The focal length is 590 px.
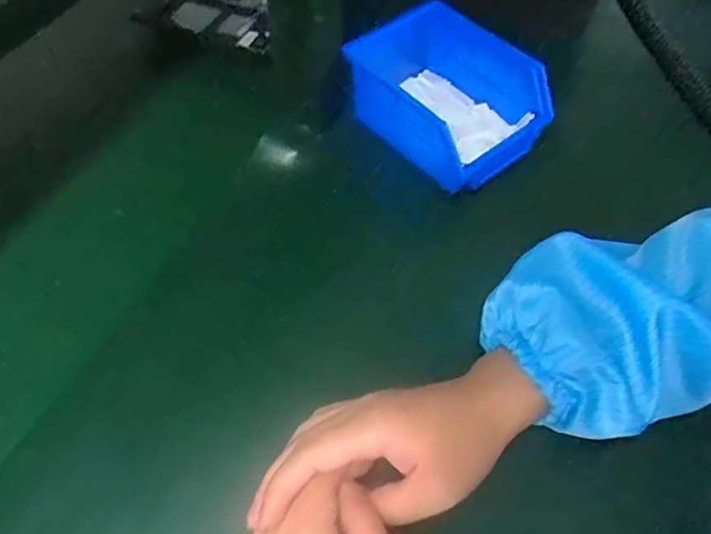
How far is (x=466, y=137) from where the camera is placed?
1.603ft

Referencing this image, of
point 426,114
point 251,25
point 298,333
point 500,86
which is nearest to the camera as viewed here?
point 426,114

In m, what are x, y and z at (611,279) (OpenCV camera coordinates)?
(0.151, 0.008, 0.350)

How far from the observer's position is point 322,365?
2.090ft

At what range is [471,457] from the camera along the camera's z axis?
0.311 meters

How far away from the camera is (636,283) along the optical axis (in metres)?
0.340

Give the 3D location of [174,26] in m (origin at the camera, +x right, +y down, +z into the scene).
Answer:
(-0.178, -0.237, 0.578)

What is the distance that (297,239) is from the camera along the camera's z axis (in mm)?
597

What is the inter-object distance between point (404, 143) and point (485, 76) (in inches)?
3.54

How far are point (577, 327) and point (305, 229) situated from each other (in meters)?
0.316

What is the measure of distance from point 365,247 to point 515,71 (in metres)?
0.221

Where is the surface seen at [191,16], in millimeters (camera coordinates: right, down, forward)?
(-160, -246, 576)

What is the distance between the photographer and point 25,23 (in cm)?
60.5

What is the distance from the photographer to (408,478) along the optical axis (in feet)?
1.002

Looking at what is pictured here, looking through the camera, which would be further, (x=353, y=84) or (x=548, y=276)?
(x=353, y=84)

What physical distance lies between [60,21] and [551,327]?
0.579 m

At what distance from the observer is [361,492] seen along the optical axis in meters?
0.317

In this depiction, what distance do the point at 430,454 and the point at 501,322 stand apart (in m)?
0.100

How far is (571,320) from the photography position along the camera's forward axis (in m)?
0.344

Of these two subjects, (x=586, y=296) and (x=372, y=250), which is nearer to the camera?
(x=586, y=296)

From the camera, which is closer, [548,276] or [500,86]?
[548,276]

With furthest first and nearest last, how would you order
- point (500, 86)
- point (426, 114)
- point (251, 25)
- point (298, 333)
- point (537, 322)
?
point (298, 333) > point (251, 25) > point (500, 86) > point (426, 114) > point (537, 322)

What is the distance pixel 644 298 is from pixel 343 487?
7.77 inches
